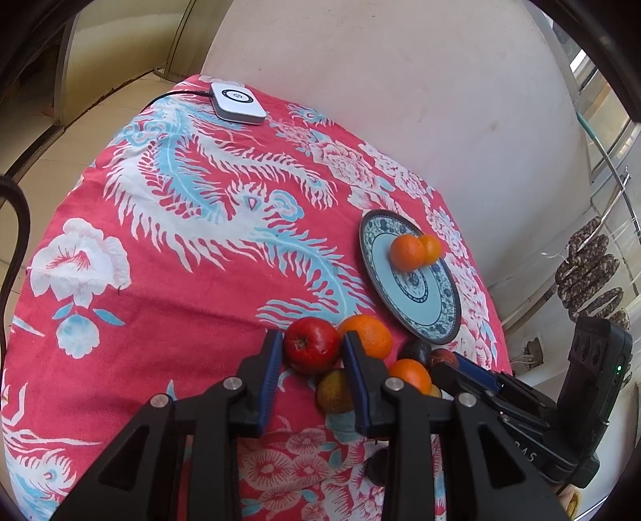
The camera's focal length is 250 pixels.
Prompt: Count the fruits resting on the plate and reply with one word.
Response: Two

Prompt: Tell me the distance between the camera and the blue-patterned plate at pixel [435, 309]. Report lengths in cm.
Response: That's 22.5 centimeters.

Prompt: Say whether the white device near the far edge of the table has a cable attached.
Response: Yes, a black cable is attached to it.

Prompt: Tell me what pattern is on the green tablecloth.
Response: The cloth is red, with flowers.

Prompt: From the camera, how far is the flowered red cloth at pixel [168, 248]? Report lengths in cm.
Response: It's about 12.4 centimeters away.

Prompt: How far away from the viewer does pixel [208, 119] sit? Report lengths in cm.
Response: 20.5 centimeters.

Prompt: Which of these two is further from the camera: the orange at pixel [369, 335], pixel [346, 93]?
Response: Pixel [346, 93] is further.

